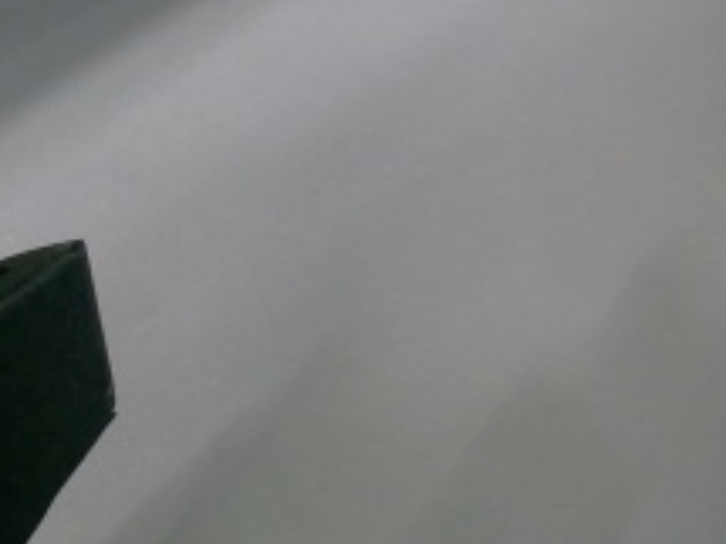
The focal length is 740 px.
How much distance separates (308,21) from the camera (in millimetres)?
170

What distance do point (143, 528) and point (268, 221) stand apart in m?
0.06

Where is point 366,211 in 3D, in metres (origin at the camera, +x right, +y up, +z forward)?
(0.001, 0.012, 0.144)

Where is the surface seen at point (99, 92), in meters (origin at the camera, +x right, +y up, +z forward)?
(-0.057, 0.039, 0.164)

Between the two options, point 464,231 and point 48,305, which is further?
point 464,231

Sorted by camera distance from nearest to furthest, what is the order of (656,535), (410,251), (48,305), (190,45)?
(48,305)
(656,535)
(410,251)
(190,45)

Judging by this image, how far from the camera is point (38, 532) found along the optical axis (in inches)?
4.72

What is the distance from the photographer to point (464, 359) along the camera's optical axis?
128mm

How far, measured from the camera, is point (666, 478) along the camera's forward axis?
116mm

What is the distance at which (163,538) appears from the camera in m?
0.12

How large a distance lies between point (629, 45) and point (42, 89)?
130 millimetres

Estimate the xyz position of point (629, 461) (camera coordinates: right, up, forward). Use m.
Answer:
(0.044, -0.031, 0.117)

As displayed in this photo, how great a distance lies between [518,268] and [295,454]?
5.3 cm

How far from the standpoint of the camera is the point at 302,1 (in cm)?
17.3

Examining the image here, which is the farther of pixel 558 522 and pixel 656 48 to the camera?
pixel 656 48

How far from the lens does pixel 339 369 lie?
129 mm

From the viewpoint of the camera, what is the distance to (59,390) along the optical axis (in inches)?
3.23

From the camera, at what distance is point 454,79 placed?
15.9 cm

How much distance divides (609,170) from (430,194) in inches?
1.44

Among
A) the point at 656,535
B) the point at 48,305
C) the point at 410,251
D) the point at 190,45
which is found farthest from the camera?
the point at 190,45

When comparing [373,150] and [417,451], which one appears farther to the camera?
[373,150]

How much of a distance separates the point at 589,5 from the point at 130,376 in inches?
5.04

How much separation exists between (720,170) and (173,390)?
0.11m
